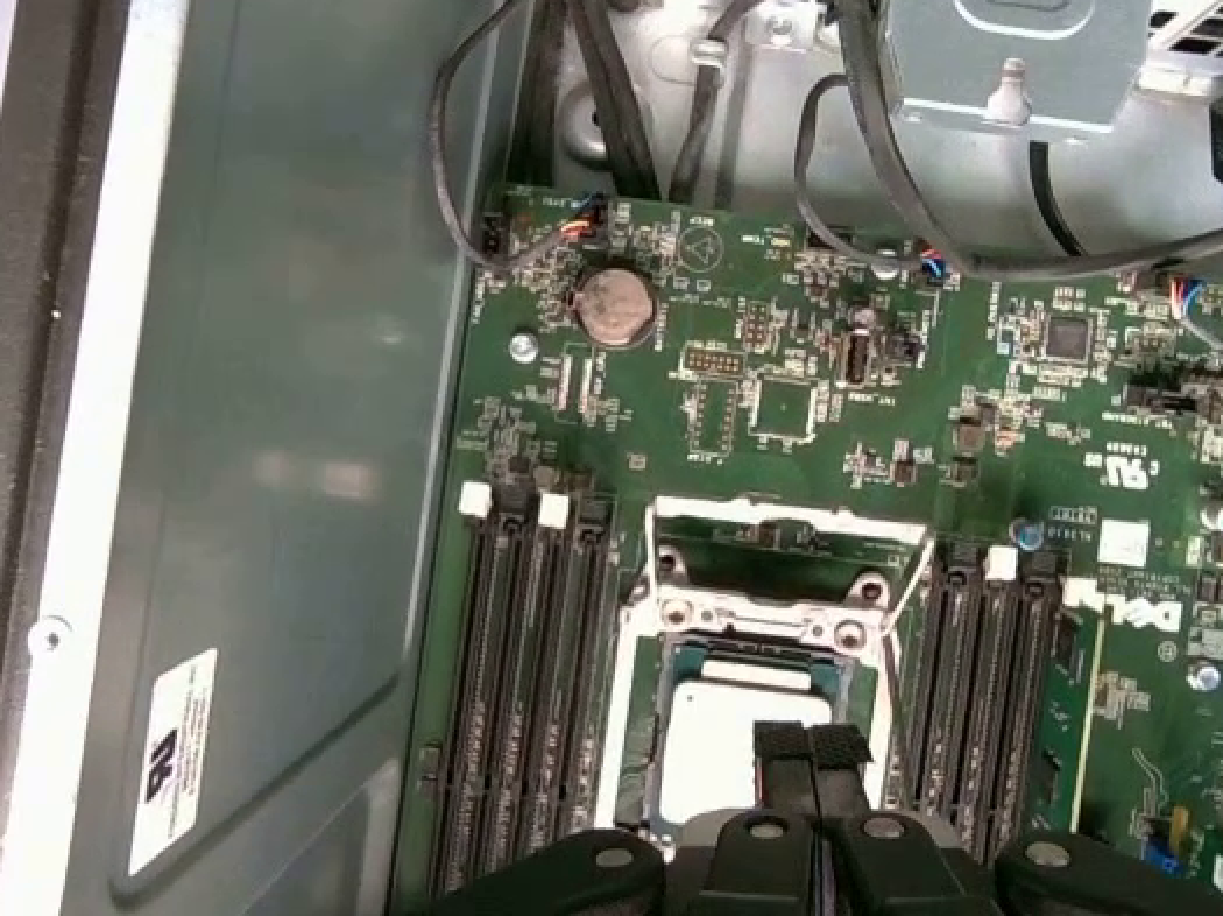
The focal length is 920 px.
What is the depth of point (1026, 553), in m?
0.240
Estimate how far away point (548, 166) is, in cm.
26.8
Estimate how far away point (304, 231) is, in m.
0.161
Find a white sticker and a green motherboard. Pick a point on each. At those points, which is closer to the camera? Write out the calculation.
White sticker: pixel (168, 788), depth ~ 14.1 cm
Green motherboard: pixel (1112, 490), depth ~ 24.9 cm
Depths: 14.1 < 24.9
Closer: white sticker
